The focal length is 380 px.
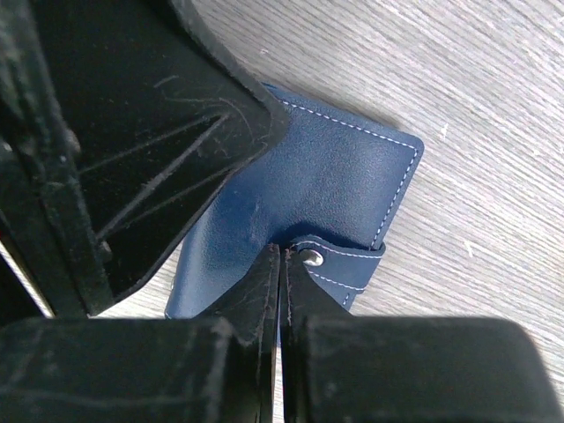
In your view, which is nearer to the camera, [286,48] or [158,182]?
[158,182]

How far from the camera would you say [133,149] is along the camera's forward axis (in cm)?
7.9

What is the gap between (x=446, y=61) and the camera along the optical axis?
14.0cm

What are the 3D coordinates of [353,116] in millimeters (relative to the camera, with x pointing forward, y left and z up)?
(134, -25, 33)

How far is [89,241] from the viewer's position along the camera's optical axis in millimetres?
63

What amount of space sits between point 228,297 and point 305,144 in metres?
0.066

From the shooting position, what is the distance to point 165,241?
0.309 feet

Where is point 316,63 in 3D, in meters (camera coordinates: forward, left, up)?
(0.136, -0.012, 0.053)

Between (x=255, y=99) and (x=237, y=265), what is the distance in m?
0.076

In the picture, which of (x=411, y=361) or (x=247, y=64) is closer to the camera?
(x=411, y=361)

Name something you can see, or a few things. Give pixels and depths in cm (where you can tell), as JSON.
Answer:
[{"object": "metal snap", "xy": [313, 257]}, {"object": "holder", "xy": [316, 185], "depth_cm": 14.3}]

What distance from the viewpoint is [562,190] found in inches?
6.67

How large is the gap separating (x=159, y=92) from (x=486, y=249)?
6.53 inches

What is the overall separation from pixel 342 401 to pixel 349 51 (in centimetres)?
12.9

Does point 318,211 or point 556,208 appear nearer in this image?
point 318,211

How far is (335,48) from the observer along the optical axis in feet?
0.442

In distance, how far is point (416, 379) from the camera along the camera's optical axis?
0.031 m

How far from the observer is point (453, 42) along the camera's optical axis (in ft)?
0.452
